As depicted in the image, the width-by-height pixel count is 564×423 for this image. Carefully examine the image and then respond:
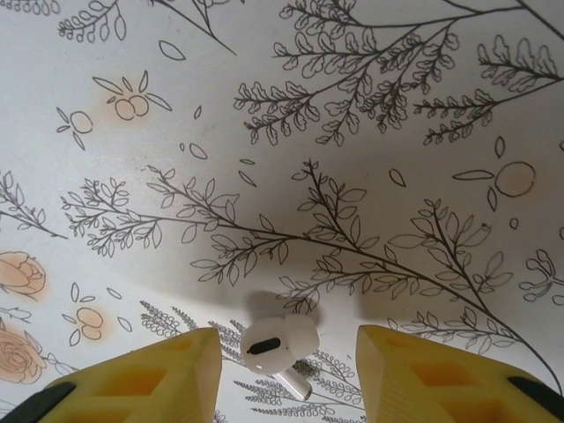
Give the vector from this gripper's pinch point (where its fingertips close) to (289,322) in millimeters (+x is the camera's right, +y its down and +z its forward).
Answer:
(0, -4, 5)

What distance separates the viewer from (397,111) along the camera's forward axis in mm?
79

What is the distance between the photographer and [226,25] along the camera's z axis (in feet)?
0.25

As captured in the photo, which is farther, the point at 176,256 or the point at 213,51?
the point at 176,256

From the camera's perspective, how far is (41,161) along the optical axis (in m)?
0.09

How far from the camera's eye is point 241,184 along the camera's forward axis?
8.9 centimetres

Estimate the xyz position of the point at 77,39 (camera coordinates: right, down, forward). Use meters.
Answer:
(-0.048, -0.040, 0.079)

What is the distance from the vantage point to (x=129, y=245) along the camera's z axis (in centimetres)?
10.0

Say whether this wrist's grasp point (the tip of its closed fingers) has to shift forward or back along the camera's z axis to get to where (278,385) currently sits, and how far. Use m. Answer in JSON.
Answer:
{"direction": "forward", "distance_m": 0.022}

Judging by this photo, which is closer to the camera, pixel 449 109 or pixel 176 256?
pixel 449 109

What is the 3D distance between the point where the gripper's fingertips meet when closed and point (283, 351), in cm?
0.4

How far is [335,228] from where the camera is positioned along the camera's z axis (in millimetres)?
92

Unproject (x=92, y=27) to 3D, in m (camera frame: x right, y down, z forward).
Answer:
(-0.044, -0.042, 0.078)

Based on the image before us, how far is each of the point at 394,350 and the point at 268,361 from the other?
0.04m

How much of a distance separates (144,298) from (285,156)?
0.209ft

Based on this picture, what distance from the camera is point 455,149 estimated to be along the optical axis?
8.1cm

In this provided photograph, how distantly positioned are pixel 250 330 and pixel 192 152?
5.2 centimetres

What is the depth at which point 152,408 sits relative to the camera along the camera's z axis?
5.6 centimetres

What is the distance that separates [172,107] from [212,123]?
0.01 meters

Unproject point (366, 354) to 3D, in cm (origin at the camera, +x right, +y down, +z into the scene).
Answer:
(2.0, 3.5, 8.5)

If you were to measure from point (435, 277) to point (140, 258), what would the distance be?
3.33 inches

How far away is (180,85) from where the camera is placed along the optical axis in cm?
8.1

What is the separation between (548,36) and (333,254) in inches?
2.66

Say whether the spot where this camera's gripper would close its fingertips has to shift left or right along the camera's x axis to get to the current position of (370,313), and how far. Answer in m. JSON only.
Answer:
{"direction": "right", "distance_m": 0.024}
